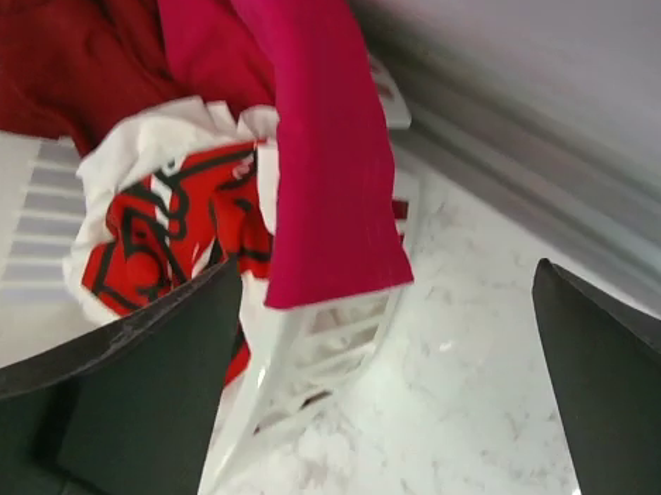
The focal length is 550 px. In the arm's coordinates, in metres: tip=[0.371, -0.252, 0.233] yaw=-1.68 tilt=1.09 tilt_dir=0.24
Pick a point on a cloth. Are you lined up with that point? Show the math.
Cloth: at (66, 13)
Going straight down, the gripper lands at: (587, 266)
Offset right in the image ~ -0.290 m
Offset up in the image ~ 0.171 m
Image right, in the arm's axes = (cos(yaw), sin(yaw)) = (cos(-1.68), sin(-1.68)) = (-0.109, -0.994)
Image up, in the arm's axes = (-sin(yaw), cos(yaw)) = (0.994, -0.109)
Move = offset right * image right + offset up * image up = -0.290 * (-0.109, -0.994) + 0.171 * (0.994, -0.109) = (0.202, 0.270) m
New position = tip + move = (0.371, -0.252) + (0.202, 0.270) = (0.573, 0.018) m
Distance to move = sqrt(0.202**2 + 0.270**2) = 0.337 m
Lined up (within 0.02 m)? 0.337 >= 0.02, so no
